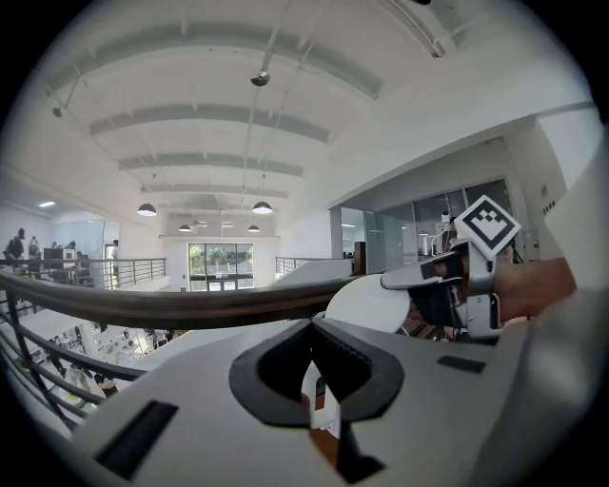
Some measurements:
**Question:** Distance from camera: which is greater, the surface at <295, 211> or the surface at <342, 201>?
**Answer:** The surface at <295, 211>.

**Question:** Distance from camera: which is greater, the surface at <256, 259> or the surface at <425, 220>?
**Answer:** The surface at <256, 259>.

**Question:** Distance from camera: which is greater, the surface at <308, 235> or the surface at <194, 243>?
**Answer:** The surface at <194, 243>.

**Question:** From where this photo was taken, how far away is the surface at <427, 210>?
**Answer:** 2.80 meters.

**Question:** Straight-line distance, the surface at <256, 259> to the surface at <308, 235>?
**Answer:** 2.85 meters.

